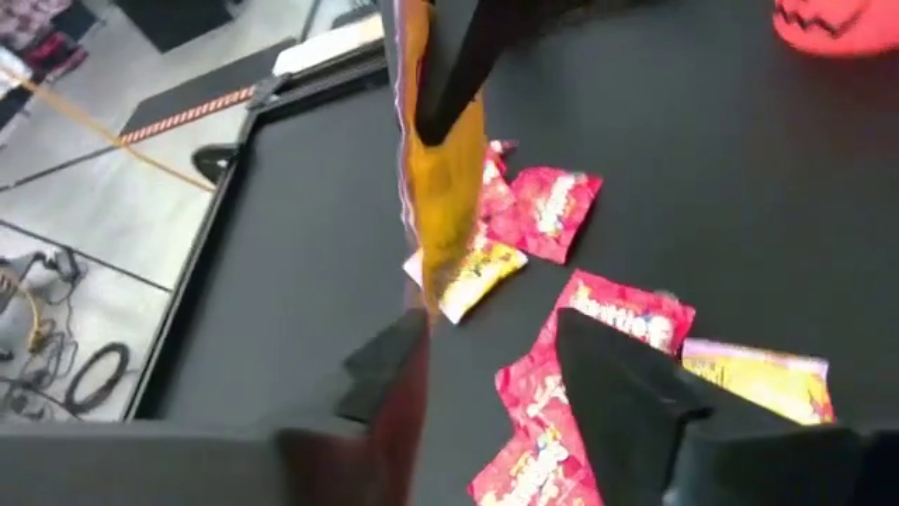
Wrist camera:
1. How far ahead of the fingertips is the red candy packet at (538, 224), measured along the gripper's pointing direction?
25.0cm
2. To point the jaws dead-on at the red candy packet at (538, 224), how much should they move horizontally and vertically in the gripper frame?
5.6cm to the right, then 4.3cm down
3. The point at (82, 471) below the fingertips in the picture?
yes
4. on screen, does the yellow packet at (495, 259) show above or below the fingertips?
above
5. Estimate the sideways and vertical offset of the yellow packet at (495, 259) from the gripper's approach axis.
2.2cm to the right, then 6.8cm down
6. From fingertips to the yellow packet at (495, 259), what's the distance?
24.9cm
